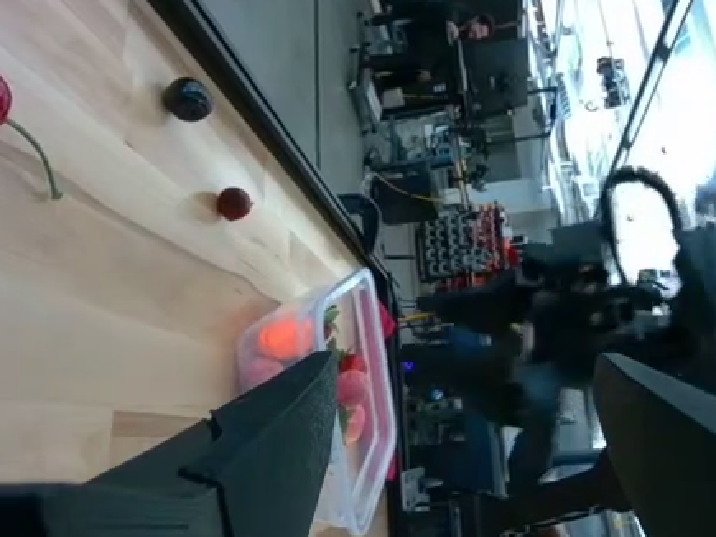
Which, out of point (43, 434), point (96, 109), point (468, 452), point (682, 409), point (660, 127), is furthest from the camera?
point (660, 127)

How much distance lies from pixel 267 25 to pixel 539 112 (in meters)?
2.546

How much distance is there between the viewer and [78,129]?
259 millimetres

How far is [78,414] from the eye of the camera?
0.234 m

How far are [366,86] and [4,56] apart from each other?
4.164 meters

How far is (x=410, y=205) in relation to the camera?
4767mm

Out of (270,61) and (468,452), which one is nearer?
(468,452)

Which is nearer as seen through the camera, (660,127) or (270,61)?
(270,61)

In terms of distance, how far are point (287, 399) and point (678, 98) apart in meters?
4.718

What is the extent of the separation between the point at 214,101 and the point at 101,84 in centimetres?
11.8

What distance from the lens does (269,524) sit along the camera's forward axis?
7.2 cm

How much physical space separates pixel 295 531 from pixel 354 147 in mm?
4128

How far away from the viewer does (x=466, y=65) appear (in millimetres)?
3983

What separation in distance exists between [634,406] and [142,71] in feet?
1.026

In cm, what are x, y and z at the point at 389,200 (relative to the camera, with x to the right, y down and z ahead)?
(29.2, -60.8, 477.7)

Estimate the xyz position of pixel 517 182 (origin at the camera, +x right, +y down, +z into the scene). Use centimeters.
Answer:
(140.3, -75.8, 455.7)

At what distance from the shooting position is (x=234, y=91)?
1.346ft

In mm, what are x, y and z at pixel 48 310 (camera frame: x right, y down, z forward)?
(-124, 17, 230)

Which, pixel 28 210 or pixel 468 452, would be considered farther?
pixel 468 452

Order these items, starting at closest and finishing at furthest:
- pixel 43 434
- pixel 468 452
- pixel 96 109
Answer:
pixel 43 434 → pixel 96 109 → pixel 468 452

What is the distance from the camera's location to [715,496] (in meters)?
0.064

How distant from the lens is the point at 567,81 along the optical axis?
442.7 cm

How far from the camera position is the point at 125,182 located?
0.288 m
